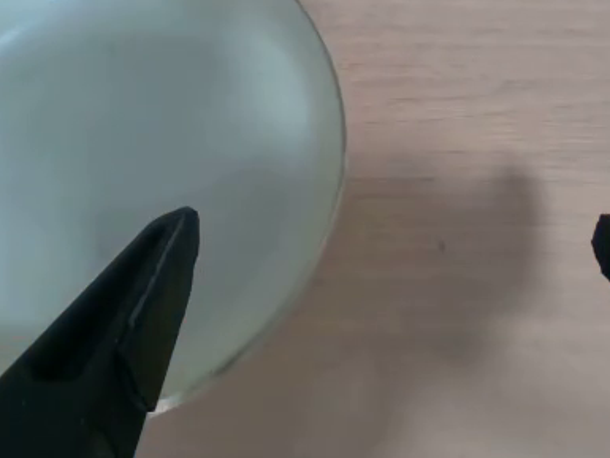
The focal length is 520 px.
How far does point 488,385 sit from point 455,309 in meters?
0.02

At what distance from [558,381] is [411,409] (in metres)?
0.04

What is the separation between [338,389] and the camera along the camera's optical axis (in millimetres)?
137

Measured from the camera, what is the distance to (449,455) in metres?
0.13

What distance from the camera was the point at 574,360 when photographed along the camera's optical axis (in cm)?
12.9

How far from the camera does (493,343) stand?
0.13 m

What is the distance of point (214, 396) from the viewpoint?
14.1cm

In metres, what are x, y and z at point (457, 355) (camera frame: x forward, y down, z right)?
(0.134, 0.034, 0.041)

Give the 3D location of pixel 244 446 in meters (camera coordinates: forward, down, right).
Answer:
(0.139, 0.058, -0.016)

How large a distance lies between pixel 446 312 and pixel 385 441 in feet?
0.12

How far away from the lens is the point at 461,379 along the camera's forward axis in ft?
0.43

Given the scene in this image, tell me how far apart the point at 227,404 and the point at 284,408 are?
0.051 feet

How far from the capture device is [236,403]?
14.0cm

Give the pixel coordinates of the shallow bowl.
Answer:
(64, 162)

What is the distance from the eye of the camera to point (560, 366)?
0.13 m
